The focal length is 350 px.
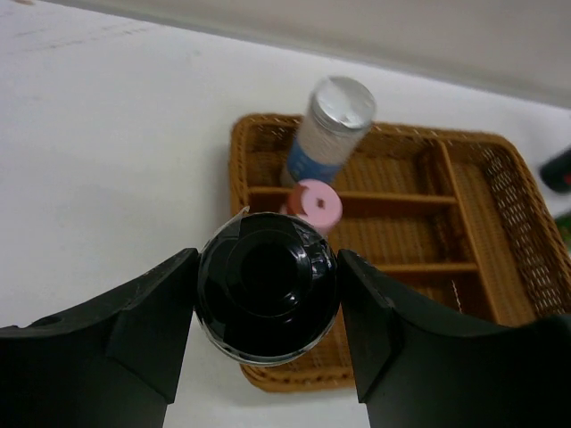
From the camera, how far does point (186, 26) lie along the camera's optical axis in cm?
52.9

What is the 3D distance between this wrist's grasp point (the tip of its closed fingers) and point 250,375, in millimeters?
175

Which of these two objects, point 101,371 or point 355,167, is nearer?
point 101,371

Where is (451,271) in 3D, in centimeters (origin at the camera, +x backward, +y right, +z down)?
(-38.2, 19.1, 5.8)

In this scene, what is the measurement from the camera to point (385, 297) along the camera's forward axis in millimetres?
91

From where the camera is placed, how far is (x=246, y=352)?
0.427 feet

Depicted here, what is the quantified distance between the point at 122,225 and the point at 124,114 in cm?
15.3

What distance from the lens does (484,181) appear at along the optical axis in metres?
0.51

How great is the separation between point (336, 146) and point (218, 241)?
0.705ft

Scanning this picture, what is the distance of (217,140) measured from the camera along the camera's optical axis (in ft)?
1.47

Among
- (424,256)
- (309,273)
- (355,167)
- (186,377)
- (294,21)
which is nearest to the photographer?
(309,273)

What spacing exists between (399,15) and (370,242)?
36.7 cm

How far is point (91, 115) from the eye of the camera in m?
0.43

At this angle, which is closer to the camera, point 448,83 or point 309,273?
point 309,273

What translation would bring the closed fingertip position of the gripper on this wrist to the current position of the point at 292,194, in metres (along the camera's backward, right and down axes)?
(-0.154, 0.016, -0.038)

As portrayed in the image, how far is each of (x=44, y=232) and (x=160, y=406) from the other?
0.33 m

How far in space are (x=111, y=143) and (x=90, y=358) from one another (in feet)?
1.32

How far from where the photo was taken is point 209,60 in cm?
50.6

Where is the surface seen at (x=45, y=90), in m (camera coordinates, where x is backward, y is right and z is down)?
(-0.427, -0.290, -0.160)

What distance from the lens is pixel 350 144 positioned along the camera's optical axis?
0.32 metres

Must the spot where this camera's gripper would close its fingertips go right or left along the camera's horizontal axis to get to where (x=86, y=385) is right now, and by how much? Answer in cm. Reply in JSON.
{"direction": "left", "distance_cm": 3.2}

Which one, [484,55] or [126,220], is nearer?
[126,220]

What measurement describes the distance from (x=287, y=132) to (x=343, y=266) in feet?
1.02

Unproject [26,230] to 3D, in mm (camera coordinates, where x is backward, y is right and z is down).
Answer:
(-354, -260, 12)

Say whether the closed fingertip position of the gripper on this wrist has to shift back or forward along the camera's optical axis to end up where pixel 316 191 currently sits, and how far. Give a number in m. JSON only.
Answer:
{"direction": "forward", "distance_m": 0.160}

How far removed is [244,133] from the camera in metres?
0.39

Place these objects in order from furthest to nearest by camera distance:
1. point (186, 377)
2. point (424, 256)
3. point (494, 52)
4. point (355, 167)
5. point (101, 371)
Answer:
point (494, 52) > point (355, 167) > point (424, 256) > point (186, 377) > point (101, 371)
